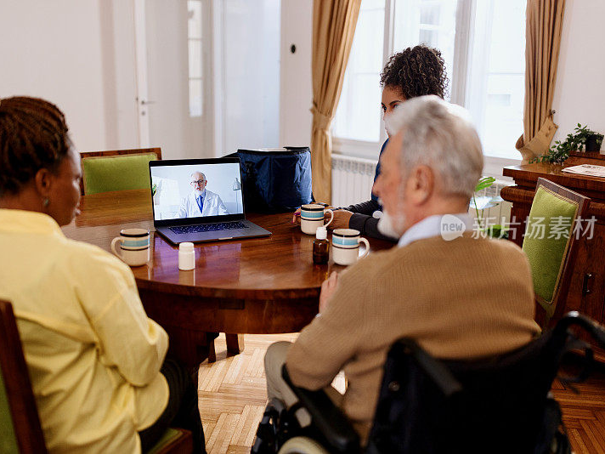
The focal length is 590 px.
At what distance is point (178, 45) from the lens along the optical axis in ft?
16.8

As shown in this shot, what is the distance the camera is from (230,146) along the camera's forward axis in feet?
18.0

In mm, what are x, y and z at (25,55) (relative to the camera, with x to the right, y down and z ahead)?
(-2033, -1255, 4270)

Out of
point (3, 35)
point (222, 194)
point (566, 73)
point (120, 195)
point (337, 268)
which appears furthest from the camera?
point (3, 35)

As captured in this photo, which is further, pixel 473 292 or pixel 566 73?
pixel 566 73

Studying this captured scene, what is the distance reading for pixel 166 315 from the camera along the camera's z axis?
1.61 m

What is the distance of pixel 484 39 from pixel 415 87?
1.67 m

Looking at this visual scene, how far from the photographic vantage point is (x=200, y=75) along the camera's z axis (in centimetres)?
535

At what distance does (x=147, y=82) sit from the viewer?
188 inches

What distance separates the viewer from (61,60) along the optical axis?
4.49 meters

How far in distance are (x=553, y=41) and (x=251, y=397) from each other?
2.43 m

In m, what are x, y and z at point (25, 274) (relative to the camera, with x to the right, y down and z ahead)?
(-0.51, 0.09, 1.07)

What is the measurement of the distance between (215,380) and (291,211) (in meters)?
0.88

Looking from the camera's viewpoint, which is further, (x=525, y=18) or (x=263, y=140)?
(x=263, y=140)

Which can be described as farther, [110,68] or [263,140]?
[263,140]

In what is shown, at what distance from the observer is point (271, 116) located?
5.79 metres

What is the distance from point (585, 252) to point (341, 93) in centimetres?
252

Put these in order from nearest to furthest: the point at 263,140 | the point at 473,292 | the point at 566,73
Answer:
the point at 473,292 < the point at 566,73 < the point at 263,140

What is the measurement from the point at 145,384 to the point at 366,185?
3.37 m

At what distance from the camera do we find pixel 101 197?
265cm

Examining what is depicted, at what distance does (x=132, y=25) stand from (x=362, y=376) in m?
4.15

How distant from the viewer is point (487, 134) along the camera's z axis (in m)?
3.81

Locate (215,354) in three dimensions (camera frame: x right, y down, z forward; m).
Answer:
(-0.43, 0.62, 2.86)
